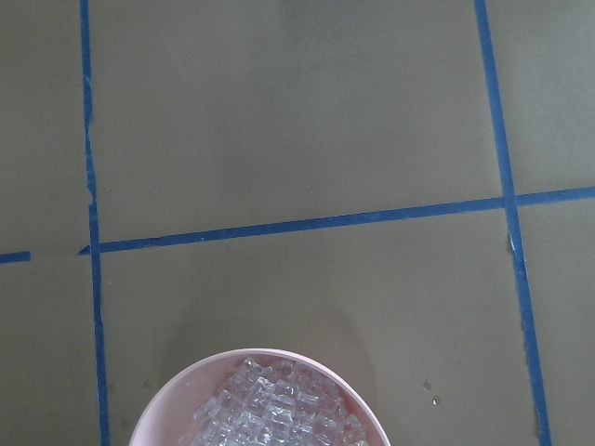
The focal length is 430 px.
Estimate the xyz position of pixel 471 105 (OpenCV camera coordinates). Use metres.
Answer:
(0.163, -0.109, 0.404)

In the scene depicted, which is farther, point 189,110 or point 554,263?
point 189,110

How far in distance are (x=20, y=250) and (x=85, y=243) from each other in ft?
0.240

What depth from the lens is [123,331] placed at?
430 millimetres

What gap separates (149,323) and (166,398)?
11.4 centimetres

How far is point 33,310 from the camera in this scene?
44.4cm

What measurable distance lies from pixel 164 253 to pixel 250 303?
101mm

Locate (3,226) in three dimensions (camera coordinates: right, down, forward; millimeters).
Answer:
(-314, 5, 456)

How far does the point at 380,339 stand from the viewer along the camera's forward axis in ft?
1.305

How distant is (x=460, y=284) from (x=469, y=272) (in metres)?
0.013

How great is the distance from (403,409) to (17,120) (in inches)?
19.46

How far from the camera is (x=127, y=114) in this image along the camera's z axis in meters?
0.448

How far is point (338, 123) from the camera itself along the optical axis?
0.419 metres

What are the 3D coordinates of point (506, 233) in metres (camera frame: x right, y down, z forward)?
(0.189, 0.011, 0.392)

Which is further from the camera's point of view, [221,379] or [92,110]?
[92,110]

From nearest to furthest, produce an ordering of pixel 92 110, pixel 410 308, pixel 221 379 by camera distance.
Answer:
pixel 221 379
pixel 410 308
pixel 92 110

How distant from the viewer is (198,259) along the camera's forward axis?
42.6cm

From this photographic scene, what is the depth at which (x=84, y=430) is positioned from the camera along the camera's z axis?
42.6cm

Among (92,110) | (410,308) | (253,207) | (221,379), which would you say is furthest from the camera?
(92,110)

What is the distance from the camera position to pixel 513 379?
1.249ft

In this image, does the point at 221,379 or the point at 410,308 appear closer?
the point at 221,379

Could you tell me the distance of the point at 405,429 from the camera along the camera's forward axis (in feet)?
1.273

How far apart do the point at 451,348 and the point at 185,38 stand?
0.403 m
